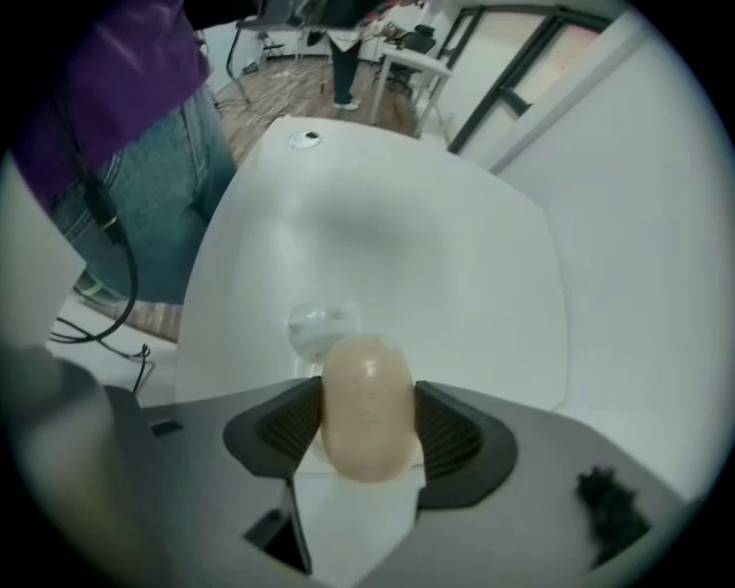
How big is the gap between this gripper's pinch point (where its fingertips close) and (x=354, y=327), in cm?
9.9

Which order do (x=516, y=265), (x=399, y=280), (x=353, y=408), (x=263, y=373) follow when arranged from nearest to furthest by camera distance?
(x=353, y=408) → (x=263, y=373) → (x=399, y=280) → (x=516, y=265)

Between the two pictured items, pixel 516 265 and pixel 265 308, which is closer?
pixel 265 308

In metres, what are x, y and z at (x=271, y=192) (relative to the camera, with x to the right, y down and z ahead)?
(-0.148, -0.154, 0.221)

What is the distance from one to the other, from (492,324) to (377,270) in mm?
204

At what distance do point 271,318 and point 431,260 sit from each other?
228 mm

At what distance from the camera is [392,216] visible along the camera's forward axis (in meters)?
0.249

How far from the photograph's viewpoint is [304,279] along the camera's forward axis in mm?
206

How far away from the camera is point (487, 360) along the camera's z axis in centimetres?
23.0

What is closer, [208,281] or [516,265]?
[208,281]

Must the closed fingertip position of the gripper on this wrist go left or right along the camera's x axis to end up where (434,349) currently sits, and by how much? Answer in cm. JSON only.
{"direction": "right", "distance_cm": 9.4}

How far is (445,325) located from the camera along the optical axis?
22.8cm

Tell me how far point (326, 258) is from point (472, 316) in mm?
226

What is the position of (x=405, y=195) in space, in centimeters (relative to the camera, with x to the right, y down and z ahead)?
(6.1, -16.3, 26.4)

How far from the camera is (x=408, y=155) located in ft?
0.955

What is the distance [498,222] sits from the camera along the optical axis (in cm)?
30.1

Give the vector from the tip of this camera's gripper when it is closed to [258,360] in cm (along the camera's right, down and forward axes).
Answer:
(-12.1, 2.3, 6.8)

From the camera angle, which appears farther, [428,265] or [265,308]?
[428,265]

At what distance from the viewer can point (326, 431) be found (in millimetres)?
97

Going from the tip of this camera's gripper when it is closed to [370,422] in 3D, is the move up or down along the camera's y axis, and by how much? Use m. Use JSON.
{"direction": "down", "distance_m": 0.025}

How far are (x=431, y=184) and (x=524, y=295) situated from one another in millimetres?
280

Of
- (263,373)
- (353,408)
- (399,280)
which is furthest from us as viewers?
(399,280)

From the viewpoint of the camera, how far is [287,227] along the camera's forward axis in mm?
215

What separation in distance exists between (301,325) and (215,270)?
14.1 centimetres

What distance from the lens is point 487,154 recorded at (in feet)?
1.809

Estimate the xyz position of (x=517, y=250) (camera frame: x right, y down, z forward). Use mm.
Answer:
(311, -91, 295)

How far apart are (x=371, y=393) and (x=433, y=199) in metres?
0.310
